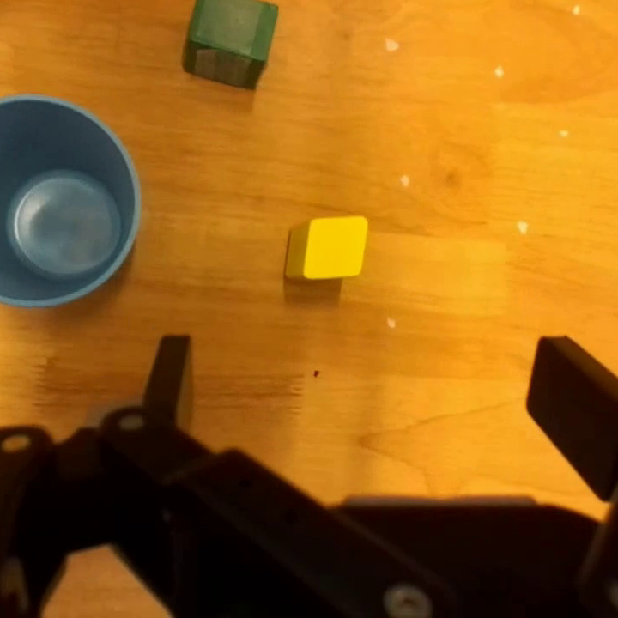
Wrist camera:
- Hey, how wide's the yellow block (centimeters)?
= 4.1
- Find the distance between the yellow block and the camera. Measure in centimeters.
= 30.4
